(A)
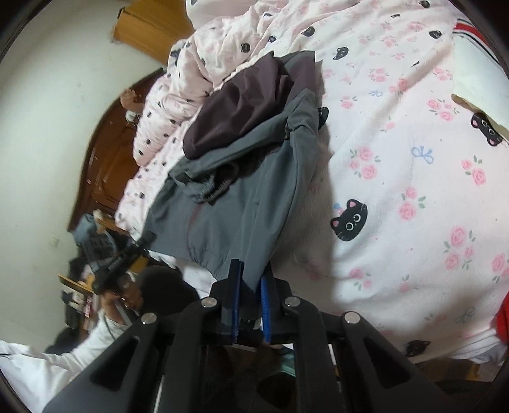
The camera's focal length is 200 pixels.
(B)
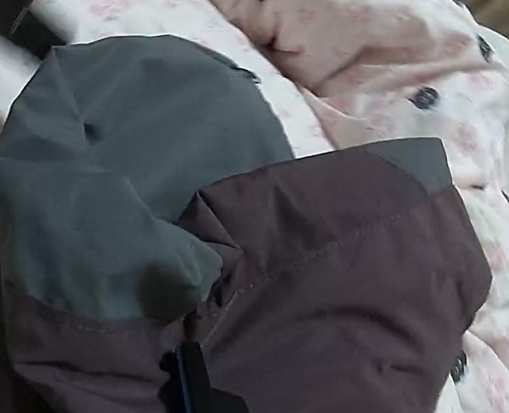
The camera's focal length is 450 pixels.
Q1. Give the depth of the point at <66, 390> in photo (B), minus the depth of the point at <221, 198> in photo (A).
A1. -15.1 centimeters

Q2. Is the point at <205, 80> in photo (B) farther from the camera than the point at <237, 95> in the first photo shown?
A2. no

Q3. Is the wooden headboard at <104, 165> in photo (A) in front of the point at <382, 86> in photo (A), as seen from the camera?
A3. no

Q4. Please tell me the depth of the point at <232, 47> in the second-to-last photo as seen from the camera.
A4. approximately 40.8 centimeters

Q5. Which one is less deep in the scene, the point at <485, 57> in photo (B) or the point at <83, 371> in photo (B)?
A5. the point at <83, 371> in photo (B)

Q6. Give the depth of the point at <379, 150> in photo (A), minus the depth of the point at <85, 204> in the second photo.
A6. 2.7 centimeters

